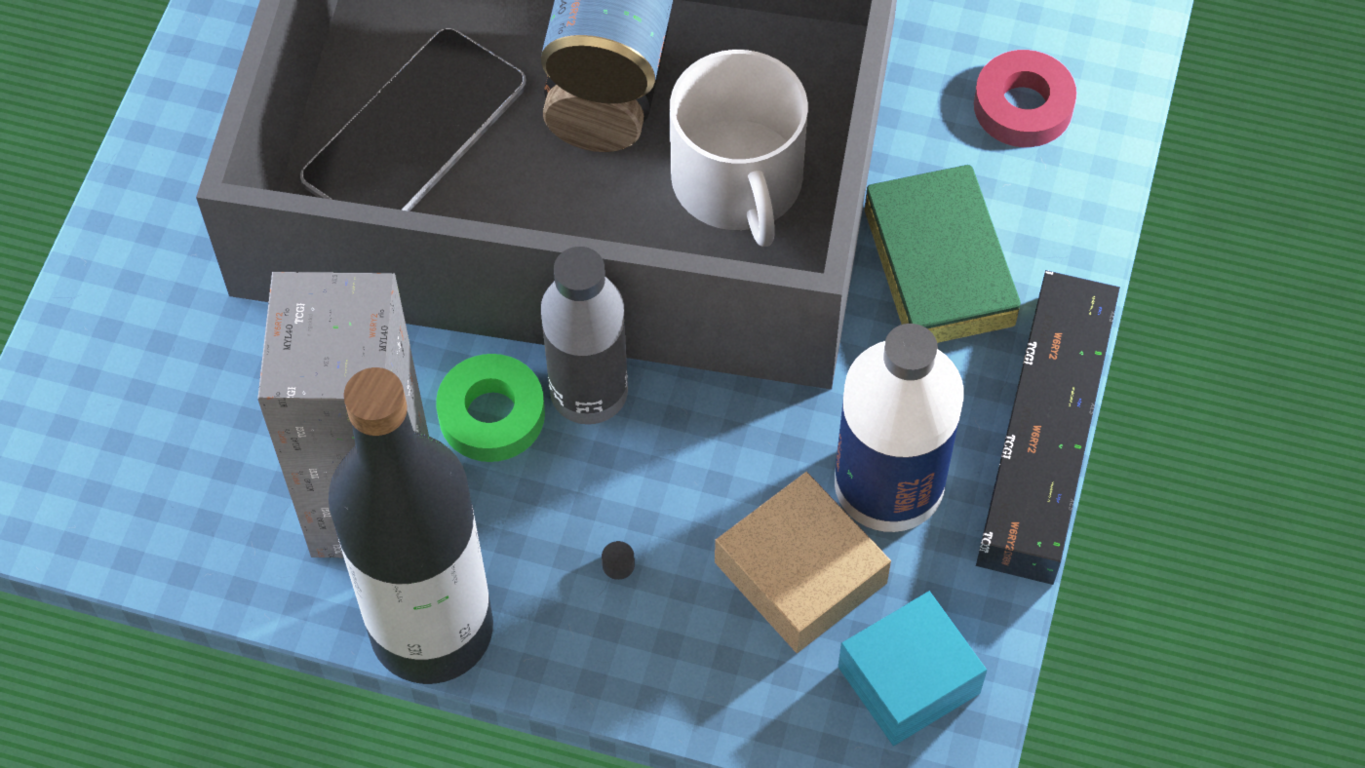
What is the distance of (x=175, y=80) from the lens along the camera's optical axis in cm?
167.1

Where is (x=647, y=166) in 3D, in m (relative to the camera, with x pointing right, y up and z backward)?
(-0.023, 0.147, -1.633)

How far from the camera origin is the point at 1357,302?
104.55 inches

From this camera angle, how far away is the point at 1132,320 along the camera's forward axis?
264.6 cm

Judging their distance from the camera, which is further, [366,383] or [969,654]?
[969,654]

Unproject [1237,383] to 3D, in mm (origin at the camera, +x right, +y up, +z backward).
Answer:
(599, 1, -2608)

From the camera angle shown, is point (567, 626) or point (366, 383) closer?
point (366, 383)

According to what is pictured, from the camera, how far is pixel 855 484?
57.91 inches

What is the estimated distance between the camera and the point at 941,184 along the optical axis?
1594 millimetres

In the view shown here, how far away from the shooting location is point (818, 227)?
160.9cm

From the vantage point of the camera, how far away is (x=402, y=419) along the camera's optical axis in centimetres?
122.2

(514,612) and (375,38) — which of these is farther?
(375,38)

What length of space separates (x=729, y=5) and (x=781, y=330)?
304mm

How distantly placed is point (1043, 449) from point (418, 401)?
0.385m

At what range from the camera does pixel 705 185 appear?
1.571 m

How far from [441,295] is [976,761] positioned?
1.454ft

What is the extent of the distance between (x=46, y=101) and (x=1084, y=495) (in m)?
1.263
